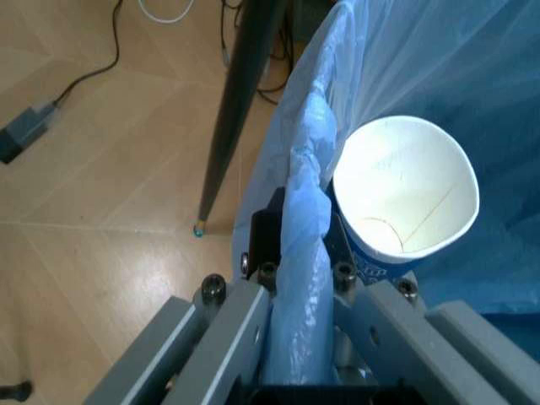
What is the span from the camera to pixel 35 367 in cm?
66.4

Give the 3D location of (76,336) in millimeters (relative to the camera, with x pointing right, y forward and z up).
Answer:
(-504, 697, -263)

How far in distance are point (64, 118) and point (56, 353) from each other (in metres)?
0.49

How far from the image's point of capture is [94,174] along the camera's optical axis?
2.597ft

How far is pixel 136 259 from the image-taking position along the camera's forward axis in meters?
0.77

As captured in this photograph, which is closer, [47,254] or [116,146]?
[47,254]

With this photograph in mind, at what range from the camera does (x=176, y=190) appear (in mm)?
842

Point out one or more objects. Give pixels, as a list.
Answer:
- paper cup (405,193)

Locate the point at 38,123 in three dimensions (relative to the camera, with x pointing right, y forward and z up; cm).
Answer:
(-65.7, 76.0, 16.3)

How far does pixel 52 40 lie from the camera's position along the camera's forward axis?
84.5 centimetres

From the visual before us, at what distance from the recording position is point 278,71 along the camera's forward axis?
1027 mm

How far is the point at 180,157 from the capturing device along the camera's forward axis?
0.87m

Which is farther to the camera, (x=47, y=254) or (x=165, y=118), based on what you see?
(x=165, y=118)

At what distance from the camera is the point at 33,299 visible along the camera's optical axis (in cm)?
69.0

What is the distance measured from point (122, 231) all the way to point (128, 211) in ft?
0.15

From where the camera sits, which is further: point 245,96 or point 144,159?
point 144,159

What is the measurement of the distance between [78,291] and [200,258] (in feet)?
1.06

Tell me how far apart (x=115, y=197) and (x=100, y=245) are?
0.11 m
